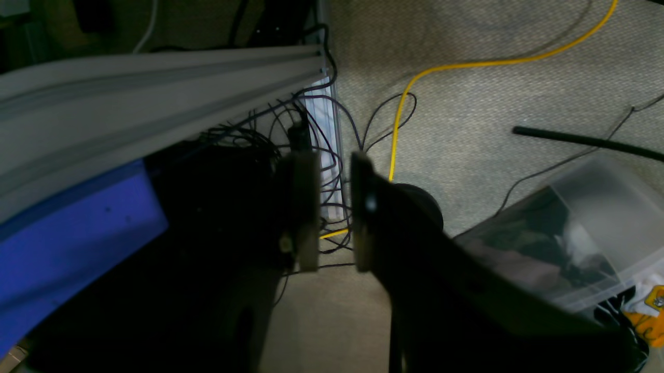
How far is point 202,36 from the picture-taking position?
1.923 ft

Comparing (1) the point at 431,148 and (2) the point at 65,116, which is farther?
(1) the point at 431,148

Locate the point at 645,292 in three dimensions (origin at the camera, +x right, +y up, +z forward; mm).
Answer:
(560, -189, 498)

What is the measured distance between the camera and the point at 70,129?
0.145 m

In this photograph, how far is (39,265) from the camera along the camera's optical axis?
0.121 meters

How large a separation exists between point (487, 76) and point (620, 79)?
0.206m

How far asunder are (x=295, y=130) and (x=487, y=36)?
0.388m

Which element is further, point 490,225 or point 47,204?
point 490,225

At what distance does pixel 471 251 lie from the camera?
0.608 m

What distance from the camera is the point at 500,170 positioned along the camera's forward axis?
1.907 ft

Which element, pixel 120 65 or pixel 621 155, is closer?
pixel 120 65

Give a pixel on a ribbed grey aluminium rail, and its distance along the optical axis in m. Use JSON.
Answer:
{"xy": [155, 88], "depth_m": 0.193}

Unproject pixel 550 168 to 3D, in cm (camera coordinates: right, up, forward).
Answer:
(42.8, 3.6, 55.7)

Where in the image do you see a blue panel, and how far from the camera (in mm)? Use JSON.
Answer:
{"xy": [72, 233], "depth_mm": 133}

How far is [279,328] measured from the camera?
102.7 cm

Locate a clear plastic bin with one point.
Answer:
(591, 218)

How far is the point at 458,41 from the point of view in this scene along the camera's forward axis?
49.1 centimetres

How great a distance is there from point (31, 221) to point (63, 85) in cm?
7.1

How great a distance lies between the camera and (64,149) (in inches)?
5.56

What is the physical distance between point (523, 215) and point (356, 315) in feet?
1.880
